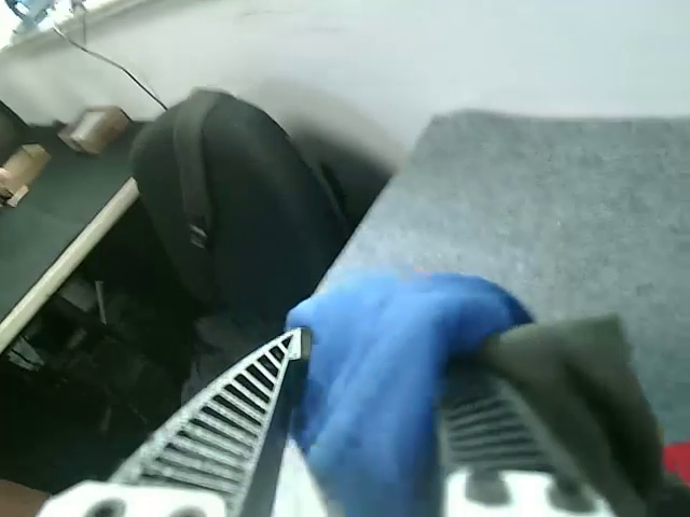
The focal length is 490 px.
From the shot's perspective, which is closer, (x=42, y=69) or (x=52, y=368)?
(x=42, y=69)

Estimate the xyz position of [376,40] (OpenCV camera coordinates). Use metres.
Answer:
(0.038, -0.249, 0.556)

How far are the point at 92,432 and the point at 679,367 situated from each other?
148.3 cm

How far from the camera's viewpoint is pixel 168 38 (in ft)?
2.52

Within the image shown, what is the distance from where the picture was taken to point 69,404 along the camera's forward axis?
1.47 meters

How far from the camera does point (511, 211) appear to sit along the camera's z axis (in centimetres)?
45.9

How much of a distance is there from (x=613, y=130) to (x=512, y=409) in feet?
1.48

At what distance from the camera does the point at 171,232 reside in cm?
81.3

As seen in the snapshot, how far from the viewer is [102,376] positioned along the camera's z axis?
1458 millimetres

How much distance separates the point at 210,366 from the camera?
958mm

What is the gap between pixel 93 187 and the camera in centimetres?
97.8

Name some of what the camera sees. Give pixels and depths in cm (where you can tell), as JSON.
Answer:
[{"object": "blue shirt", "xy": [399, 323]}, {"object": "dark shirt", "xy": [570, 376]}, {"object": "black chair", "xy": [236, 205], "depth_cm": 67.7}]

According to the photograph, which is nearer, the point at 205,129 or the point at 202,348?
the point at 205,129

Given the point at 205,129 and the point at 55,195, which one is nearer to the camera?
the point at 205,129

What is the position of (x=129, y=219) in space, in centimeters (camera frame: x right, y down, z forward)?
(-42.4, -8.0, 97.1)

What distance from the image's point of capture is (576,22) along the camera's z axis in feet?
1.40

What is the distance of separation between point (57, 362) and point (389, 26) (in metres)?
1.36

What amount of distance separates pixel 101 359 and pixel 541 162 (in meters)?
1.42
